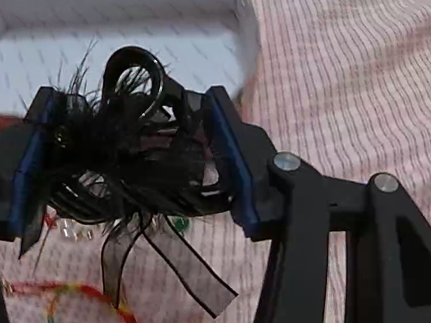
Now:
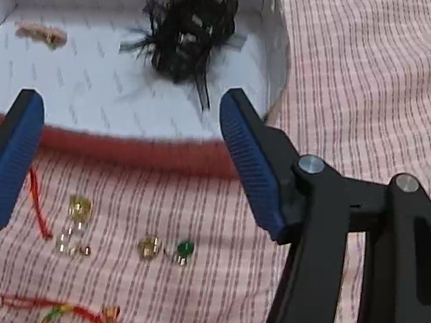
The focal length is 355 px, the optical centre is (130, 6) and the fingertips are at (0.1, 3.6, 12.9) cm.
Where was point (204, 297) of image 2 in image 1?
[204, 266]
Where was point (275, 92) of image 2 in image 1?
[251, 78]
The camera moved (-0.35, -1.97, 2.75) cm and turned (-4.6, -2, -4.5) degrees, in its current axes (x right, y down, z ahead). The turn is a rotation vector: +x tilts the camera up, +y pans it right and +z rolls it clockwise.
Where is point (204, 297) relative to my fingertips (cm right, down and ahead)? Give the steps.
Match in image 1: (204, 266)
Lens distortion: too large to triangulate
Depth ≈ 13.9 cm
Right of the camera ≈ 4.0 cm
Down from the camera ≈ 15.6 cm
From the fingertips = (right, down, depth) - fingertips = (4.0, 15.6, 13.9) - (0.1, 3.6, 12.9) = (3.9, 12.0, 1.0) cm
Between the fingers? no
